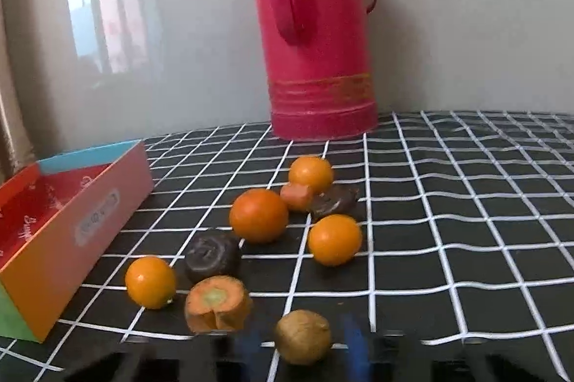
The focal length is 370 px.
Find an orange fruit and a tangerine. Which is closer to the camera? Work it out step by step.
Orange fruit: pixel (336, 236), depth ≈ 21.4 cm
Tangerine: pixel (257, 214), depth ≈ 24.1 cm
Comparison: 21.4 < 24.1
Answer: orange fruit
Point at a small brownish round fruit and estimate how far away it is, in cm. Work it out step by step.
Position in the image: (303, 340)
Opposite edges: (302, 309), (302, 365)
Size in pixels = 365 − 309 = 56 px
Actual size ≈ 2.5 cm
Distance from the camera = focal length × actual size / size in pixels = 370 × 2.5 / 56 = 16.5 cm
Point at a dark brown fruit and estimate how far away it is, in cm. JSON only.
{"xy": [213, 254], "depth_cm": 21.5}
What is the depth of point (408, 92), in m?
0.530
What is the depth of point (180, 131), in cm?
60.6
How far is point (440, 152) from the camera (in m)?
0.374
